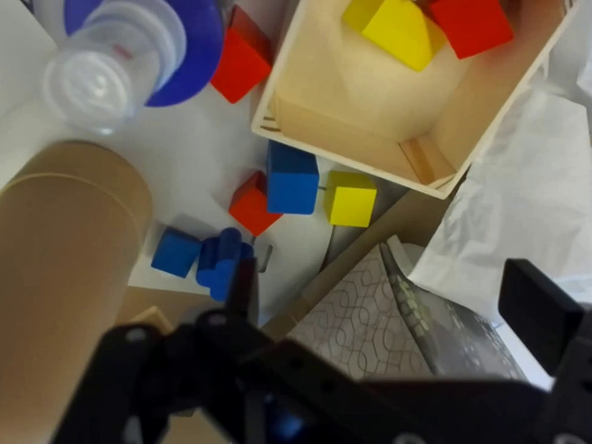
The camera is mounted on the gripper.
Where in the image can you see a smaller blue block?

(176,253)

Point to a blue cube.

(292,185)

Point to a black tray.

no black tray visible

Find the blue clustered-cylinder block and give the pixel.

(224,261)

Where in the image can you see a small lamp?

no small lamp visible

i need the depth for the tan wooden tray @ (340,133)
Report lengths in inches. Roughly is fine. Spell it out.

twelve inches

